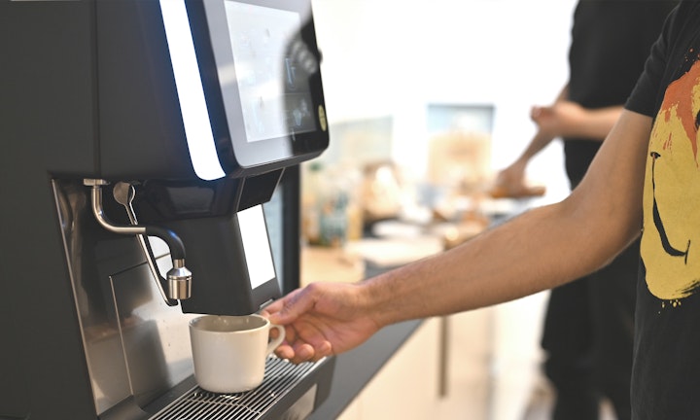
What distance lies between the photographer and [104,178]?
2.35ft

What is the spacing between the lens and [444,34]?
133 inches

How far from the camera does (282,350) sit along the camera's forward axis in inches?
38.5

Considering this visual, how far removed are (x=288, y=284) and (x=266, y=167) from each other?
2.01 feet

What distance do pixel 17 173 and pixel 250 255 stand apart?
246 millimetres

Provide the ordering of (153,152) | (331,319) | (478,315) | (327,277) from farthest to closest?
1. (478,315)
2. (327,277)
3. (331,319)
4. (153,152)

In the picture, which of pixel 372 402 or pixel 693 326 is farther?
pixel 372 402

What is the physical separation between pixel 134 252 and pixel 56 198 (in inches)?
5.4

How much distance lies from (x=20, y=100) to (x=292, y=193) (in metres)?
0.66

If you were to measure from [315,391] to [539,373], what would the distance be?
247 centimetres

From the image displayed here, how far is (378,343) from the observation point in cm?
132

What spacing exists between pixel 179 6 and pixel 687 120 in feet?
1.73

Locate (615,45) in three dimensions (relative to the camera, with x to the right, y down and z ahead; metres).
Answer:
(0.69, -0.43, 1.99)

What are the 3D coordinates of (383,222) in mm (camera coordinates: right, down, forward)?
(113, 41, 2578)

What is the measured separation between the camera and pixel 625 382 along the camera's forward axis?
2.02m

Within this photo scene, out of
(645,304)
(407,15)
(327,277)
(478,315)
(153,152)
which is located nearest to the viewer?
(153,152)

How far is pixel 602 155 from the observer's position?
102cm

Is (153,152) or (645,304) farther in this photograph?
(645,304)

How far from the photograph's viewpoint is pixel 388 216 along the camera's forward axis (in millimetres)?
2615

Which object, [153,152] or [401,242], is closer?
[153,152]

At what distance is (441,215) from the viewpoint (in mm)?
2533

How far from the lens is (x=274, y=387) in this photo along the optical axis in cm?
93

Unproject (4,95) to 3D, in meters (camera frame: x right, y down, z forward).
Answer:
(-0.33, -0.11, 0.74)
